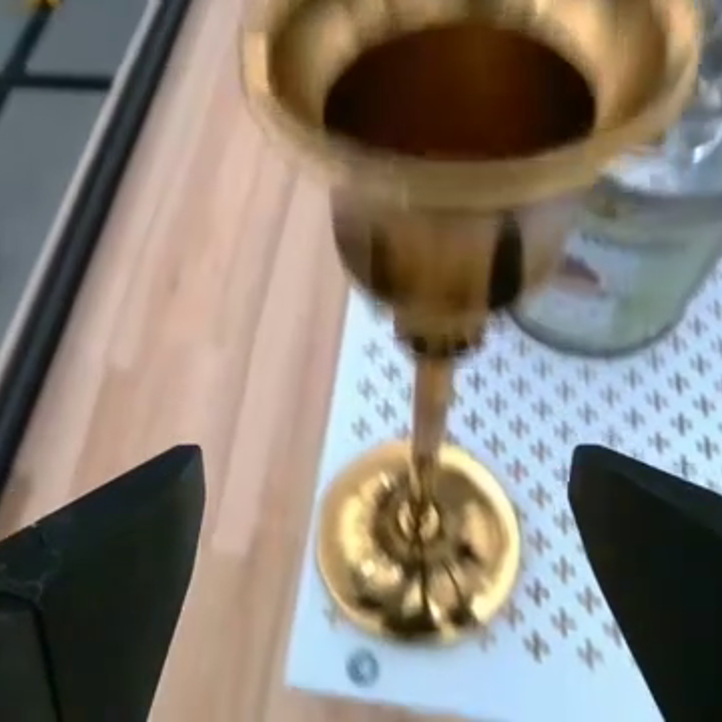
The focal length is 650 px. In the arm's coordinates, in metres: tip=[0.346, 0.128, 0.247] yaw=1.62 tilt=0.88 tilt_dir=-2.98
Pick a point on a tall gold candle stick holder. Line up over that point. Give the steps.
Tall gold candle stick holder: pixel (420, 540)
Going straight down, the gripper lands at: (414, 600)
Error right in the picture ≈ 0.003 m
Error up in the picture ≈ 0.016 m
Picture right, in the arm's axes = (cos(yaw), sin(yaw)) = (cos(1.62), sin(1.62)) = (-0.049, 0.999)
Picture up, in the arm's axes = (-sin(yaw), cos(yaw)) = (-0.999, -0.049)
Move = error right × picture right + error up × picture up = 0.003 × (-0.049, 0.999) + 0.016 × (-0.999, -0.049) = (-0.016, 0.002) m
New position = tip + move = (0.346, 0.128) + (-0.016, 0.002) = (0.330, 0.130) m
Length of the move = √((-0.016)² + 0.002²) = 0.016 m
Already lined up (within 0.02 m)? 0.016 < 0.02, so yes
